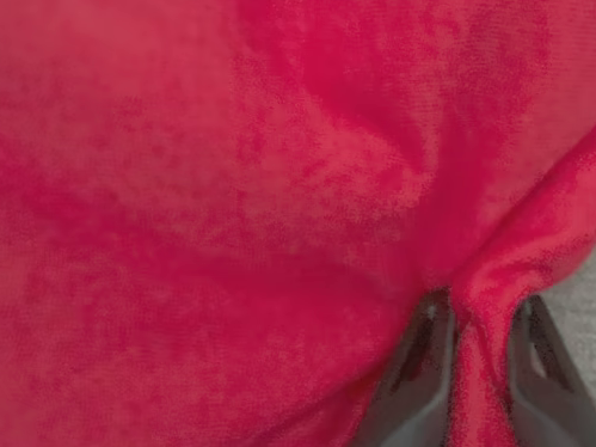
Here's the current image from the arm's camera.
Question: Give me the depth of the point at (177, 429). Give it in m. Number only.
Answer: 0.093

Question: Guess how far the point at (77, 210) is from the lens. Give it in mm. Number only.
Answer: 103

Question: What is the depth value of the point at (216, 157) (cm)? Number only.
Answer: 9.6

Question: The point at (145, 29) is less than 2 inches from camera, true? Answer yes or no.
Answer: no

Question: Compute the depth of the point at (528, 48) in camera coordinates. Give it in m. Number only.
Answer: 0.089

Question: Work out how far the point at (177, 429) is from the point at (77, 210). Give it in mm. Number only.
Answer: 38

